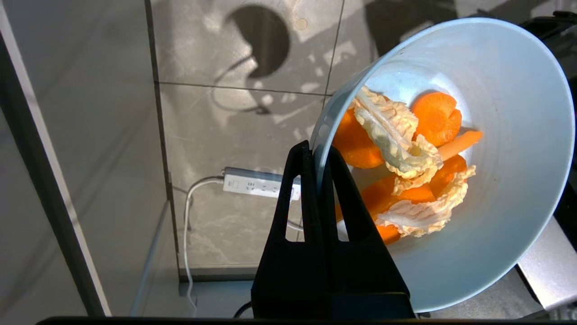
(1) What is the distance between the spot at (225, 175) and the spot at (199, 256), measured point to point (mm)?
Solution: 348 mm
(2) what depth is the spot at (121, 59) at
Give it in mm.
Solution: 379 mm
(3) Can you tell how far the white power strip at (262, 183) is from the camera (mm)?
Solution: 767 mm
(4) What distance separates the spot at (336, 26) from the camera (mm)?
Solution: 613 mm
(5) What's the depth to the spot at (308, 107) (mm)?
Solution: 703 mm
